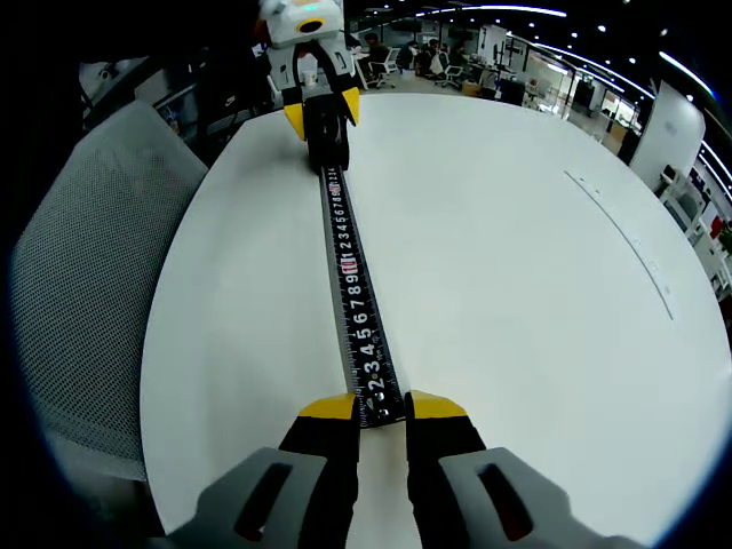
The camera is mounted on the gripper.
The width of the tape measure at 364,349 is 2.6 centimetres.
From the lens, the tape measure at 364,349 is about 13.3 centimetres away.
